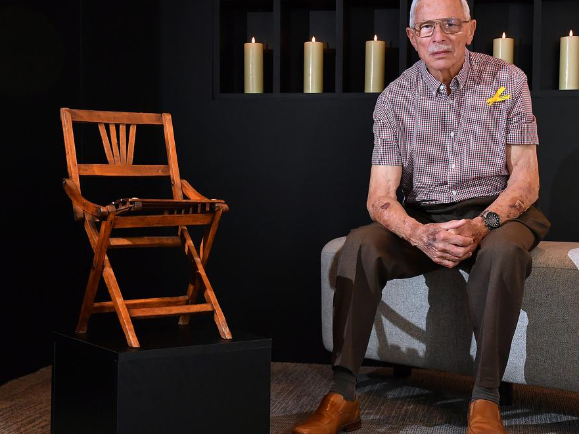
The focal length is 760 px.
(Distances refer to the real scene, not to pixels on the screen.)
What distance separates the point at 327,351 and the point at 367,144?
0.84m

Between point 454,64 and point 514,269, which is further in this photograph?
point 454,64

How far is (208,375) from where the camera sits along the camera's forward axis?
5.64 feet

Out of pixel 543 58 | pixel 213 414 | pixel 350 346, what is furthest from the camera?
pixel 543 58

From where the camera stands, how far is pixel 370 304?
6.82 feet

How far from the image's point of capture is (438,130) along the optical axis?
2311 millimetres

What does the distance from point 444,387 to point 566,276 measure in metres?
0.75

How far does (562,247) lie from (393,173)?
1.77ft

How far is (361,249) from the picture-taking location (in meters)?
2.10

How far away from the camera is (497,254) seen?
194 centimetres

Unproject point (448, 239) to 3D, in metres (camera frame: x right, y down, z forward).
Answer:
(0.42, 0.06, 2.02)

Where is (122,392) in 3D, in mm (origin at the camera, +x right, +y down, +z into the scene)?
(-356, 374, 1613)

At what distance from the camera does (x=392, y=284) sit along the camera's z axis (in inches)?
91.7

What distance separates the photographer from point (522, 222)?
2.10 metres

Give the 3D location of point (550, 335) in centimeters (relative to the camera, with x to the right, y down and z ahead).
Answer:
(70, 32, 205)

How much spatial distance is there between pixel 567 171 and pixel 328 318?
109cm

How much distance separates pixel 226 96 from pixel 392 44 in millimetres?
709

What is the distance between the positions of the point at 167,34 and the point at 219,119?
0.41 metres

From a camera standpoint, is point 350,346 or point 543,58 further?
point 543,58

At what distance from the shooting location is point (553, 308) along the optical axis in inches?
80.6

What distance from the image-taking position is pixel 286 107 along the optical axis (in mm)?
2993

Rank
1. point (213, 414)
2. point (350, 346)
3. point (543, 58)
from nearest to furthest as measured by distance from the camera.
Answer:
point (213, 414) → point (350, 346) → point (543, 58)

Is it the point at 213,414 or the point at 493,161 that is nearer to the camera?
the point at 213,414
